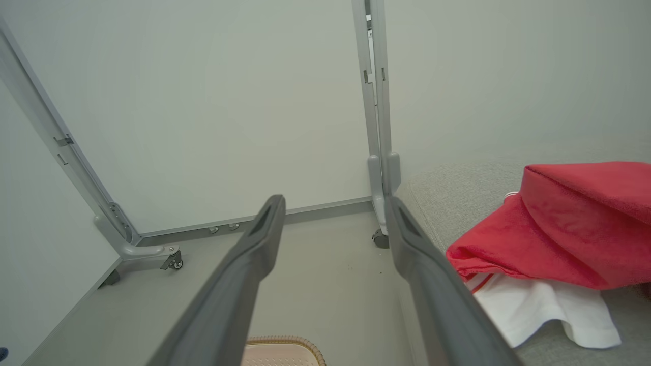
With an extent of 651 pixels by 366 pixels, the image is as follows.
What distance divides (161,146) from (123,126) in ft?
0.409

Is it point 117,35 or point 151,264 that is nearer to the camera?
point 117,35

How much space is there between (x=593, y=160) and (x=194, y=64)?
899 millimetres

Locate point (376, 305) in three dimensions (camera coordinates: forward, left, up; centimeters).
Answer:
(61.0, -12.9, -30.3)

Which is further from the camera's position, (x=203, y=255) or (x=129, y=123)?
(x=203, y=255)

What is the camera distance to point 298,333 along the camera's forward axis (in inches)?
23.02

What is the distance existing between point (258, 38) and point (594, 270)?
0.778 metres

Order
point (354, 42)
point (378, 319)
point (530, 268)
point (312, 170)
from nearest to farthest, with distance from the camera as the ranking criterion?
point (530, 268)
point (378, 319)
point (354, 42)
point (312, 170)

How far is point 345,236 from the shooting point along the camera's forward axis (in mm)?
850

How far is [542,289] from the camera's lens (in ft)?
0.670

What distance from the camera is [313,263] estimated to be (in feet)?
2.526

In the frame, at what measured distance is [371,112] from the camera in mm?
764

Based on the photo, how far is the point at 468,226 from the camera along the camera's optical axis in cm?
31.3

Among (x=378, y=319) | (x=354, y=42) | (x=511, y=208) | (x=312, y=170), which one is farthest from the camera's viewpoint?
(x=312, y=170)

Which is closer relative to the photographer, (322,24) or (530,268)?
(530,268)

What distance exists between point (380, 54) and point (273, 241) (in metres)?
0.732

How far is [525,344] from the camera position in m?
0.192

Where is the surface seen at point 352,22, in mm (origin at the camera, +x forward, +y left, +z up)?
(656, -74, 432)

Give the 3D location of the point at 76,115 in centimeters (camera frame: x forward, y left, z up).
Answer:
(74.9, 78.5, 21.5)

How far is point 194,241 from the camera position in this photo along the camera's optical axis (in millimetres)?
998

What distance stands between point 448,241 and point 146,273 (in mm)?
1018

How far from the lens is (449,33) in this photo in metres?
0.661

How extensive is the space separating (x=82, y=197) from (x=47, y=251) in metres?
0.185
